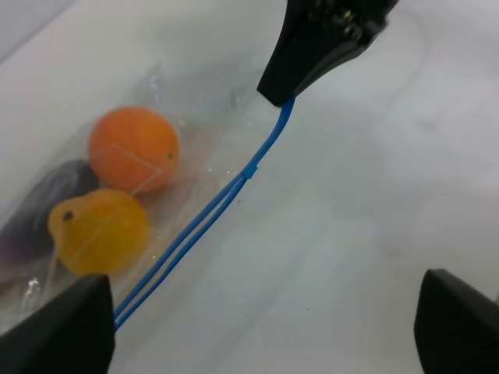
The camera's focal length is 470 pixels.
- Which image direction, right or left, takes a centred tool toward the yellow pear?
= left
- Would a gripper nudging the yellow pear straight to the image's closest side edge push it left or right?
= left
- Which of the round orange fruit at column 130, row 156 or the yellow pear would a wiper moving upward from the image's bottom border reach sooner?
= the yellow pear
